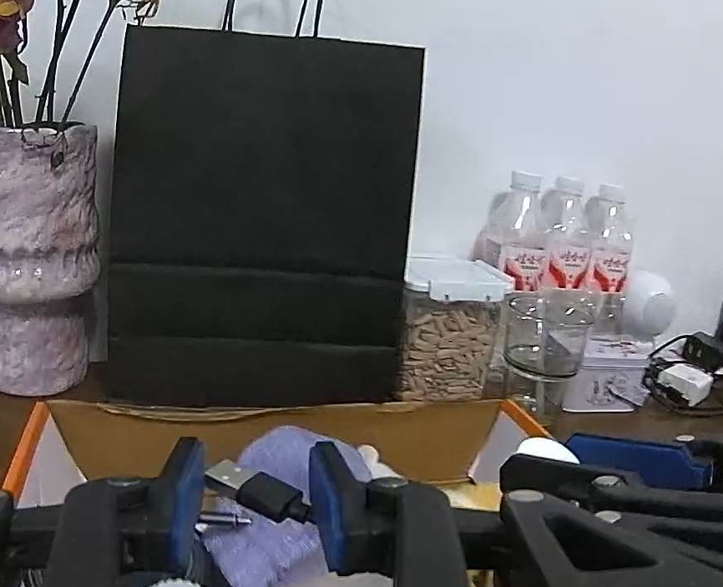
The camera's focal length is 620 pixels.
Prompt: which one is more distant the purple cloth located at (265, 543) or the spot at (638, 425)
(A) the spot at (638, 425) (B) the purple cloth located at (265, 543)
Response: A

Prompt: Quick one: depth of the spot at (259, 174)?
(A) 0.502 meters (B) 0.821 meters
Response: A

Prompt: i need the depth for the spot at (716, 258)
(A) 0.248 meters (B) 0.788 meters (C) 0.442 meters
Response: B

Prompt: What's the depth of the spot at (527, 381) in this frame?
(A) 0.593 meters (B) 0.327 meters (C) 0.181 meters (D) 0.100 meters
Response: A

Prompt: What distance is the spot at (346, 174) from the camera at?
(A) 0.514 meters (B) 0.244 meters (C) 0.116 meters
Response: A

